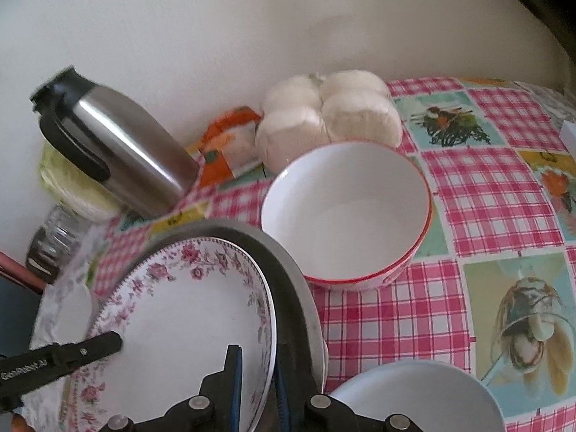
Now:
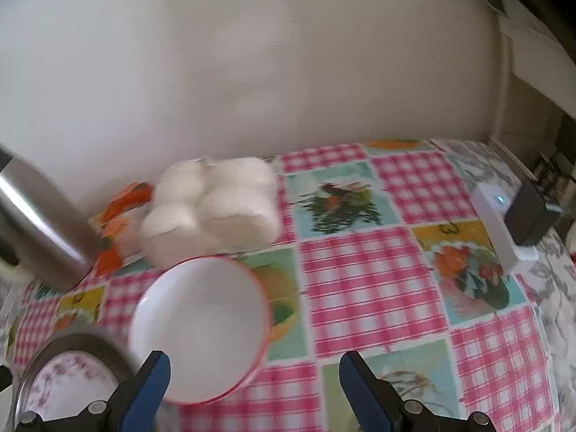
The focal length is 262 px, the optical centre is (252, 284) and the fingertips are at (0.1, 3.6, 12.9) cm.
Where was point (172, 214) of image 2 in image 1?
[295, 112]
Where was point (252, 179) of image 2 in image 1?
[371, 87]
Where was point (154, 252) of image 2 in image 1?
[275, 151]
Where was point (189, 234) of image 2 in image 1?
[315, 132]
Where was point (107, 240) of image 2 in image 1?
[211, 153]
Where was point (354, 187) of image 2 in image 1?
[458, 111]
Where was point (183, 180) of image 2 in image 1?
[297, 89]
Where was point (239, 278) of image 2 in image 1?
[391, 159]
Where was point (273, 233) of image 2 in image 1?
[399, 137]
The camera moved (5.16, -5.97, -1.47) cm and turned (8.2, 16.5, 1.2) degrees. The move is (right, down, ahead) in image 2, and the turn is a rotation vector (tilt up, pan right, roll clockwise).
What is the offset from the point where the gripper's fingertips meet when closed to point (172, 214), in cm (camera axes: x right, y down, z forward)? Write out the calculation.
Same point in image 1: (295, 112)
Lens distortion: too large to triangulate
Depth by eye: about 23.7 cm
Right of the camera: about -7.7 cm
Down from the camera: about -6.8 cm
Offset = (right, down, depth) - fingertips = (-7.7, -6.8, 23.7) - (0.1, 3.6, 12.9) = (-7.8, -10.4, 10.8) cm
Is that point where the fingertips would close? no
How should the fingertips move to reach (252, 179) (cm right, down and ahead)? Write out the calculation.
Same point in image 1: (371, 87)
Lens distortion: too large to triangulate
Depth by eye: about 24.3 cm
Right of the camera: about 0.0 cm
Down from the camera: about -10.4 cm
Offset = (right, down, depth) - fingertips = (0.0, -10.4, 24.3) - (0.1, 3.6, 12.9) = (-0.1, -14.0, 11.4) cm
Is that point where the fingertips would close? no
